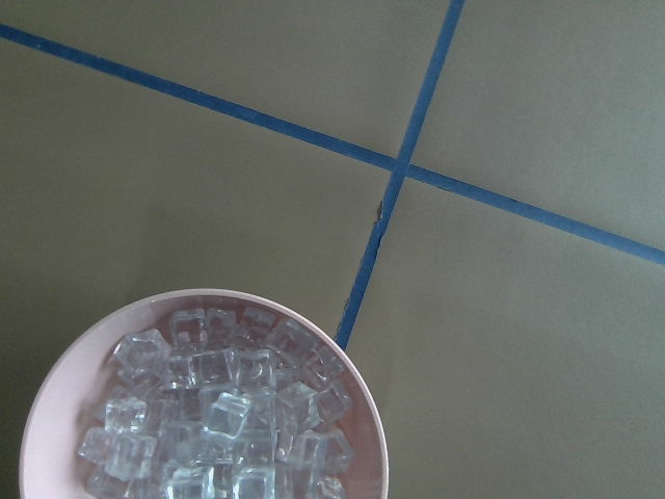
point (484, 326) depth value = 36.4 cm
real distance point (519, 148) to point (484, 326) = 13.9 cm
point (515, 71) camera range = 36.8 cm
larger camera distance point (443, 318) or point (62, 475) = point (443, 318)
